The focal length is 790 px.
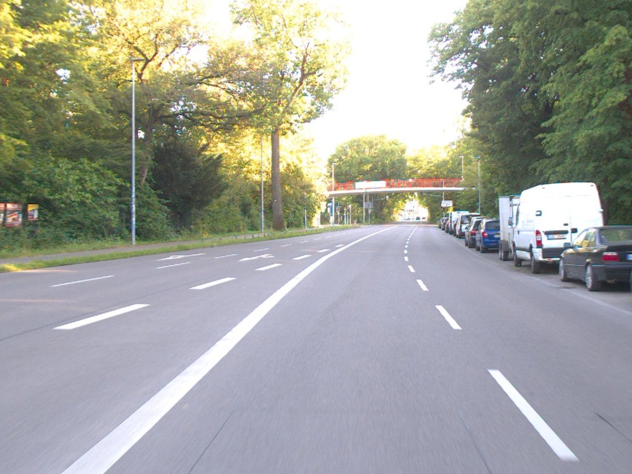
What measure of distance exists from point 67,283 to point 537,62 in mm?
25064

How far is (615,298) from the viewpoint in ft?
50.4

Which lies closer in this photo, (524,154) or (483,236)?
(483,236)

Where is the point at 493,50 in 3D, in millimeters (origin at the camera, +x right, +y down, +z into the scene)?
(8973, -8964, 39054)

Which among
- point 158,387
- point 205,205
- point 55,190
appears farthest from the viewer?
point 205,205

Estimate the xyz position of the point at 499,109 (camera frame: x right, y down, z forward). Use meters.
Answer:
(9.73, -6.44, 41.12)

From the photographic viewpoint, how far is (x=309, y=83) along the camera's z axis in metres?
61.3

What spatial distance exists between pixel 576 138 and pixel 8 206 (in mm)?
20637

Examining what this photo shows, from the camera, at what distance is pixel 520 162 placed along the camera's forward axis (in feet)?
128

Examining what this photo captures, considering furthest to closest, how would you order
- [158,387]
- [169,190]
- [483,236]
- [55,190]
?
[169,190] → [483,236] → [55,190] → [158,387]

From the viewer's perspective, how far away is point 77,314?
1210 centimetres

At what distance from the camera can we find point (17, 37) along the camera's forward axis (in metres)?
26.6

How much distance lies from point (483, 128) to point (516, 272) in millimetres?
21945

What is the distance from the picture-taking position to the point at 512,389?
23.3 feet

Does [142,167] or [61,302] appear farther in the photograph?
[142,167]

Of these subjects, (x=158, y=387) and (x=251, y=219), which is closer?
(x=158, y=387)

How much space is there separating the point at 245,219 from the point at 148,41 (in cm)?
2516

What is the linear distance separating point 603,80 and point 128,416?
23.5 m

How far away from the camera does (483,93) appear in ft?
132

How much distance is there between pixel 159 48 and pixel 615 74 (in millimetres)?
23970

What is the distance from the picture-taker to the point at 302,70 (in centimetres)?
6093

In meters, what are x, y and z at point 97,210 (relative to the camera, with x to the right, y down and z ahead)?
(-10.18, -1.18, 37.57)

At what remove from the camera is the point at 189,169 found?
50043mm
